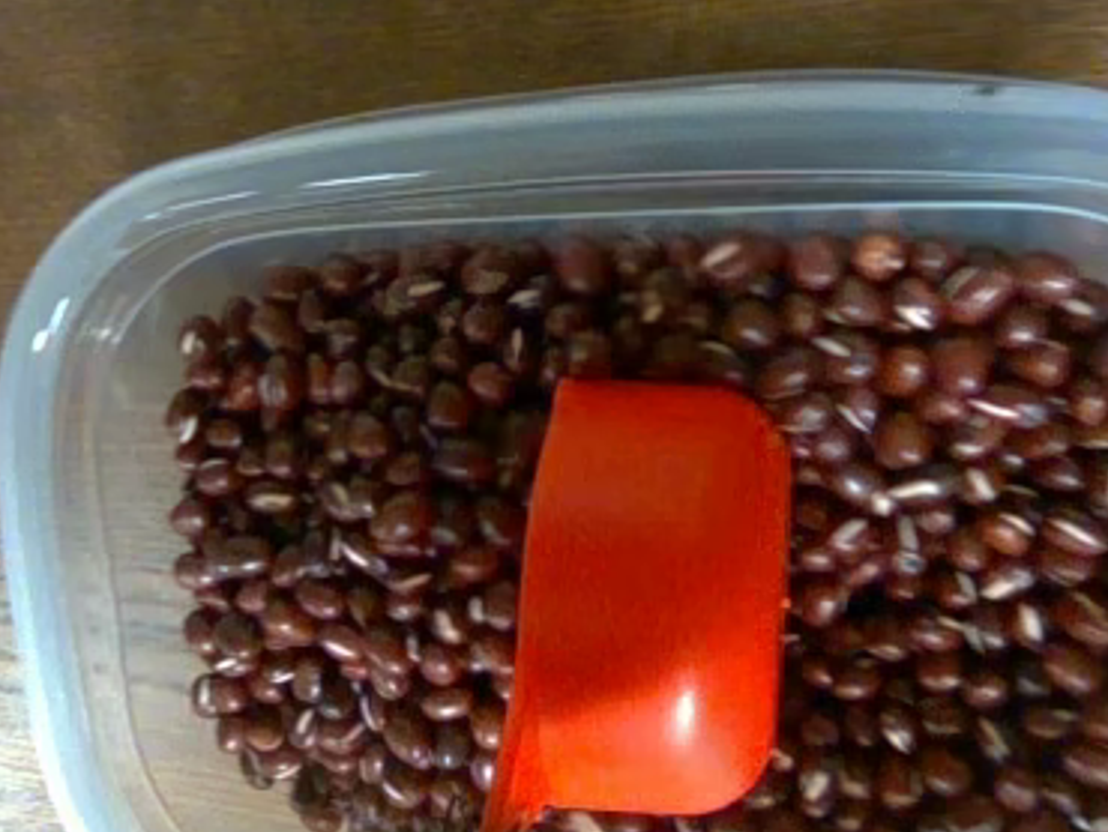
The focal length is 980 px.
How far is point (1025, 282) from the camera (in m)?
0.111
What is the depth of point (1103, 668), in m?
0.121
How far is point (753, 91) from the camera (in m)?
0.156
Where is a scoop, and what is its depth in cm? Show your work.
Pixel: (645, 701)
Opposite edges: (624, 808), (686, 387)
Size in the image = sqrt((686 - 624)**2 + (808 - 387)**2) = 426 px
True size ~ 5.0 cm
Distance = focal length * true size / size in the image = 980 * 5.0 / 426 = 11.5 cm
